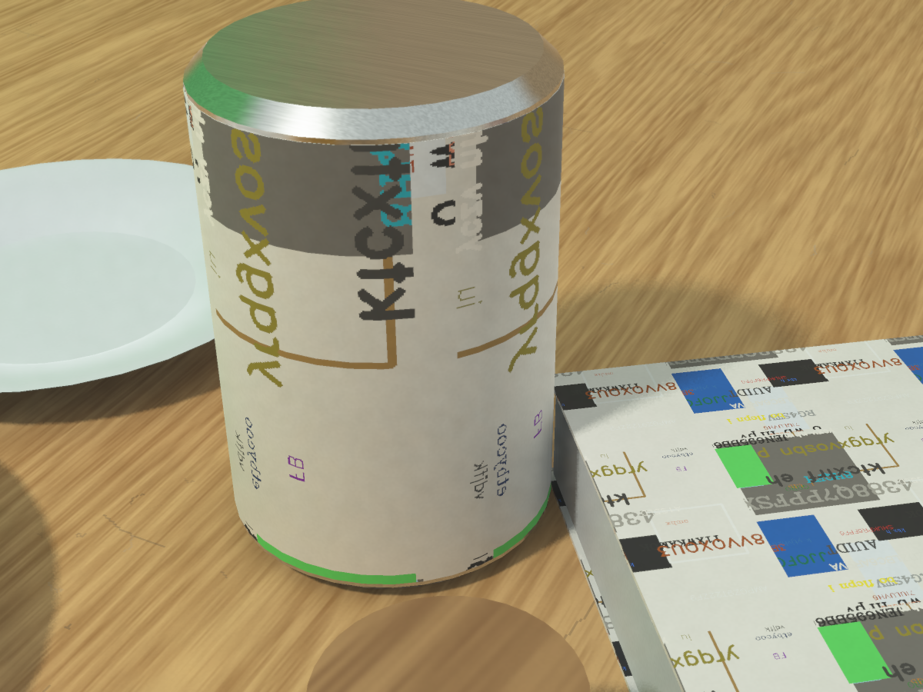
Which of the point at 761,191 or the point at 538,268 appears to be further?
the point at 761,191

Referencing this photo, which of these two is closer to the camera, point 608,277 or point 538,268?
point 538,268

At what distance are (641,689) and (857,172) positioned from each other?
0.27 meters

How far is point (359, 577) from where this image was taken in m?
0.28

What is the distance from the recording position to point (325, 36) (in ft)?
0.86

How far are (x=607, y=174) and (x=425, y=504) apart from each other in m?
0.23

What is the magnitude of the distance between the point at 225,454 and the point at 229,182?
104mm

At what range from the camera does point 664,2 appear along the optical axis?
0.64m

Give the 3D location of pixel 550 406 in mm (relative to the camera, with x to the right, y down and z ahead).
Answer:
(19, 13, 291)

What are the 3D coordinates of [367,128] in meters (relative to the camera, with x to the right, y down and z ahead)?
(-0.016, -0.038, 0.230)

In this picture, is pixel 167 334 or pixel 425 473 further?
pixel 167 334

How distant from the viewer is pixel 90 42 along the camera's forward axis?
595 millimetres

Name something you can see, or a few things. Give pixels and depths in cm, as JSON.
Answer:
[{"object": "can", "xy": [382, 279], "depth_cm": 24.4}]

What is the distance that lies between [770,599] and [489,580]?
69 millimetres

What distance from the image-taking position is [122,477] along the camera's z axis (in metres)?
0.32

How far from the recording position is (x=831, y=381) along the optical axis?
1.000 feet

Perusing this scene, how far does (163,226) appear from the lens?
424mm

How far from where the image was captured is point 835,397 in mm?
299
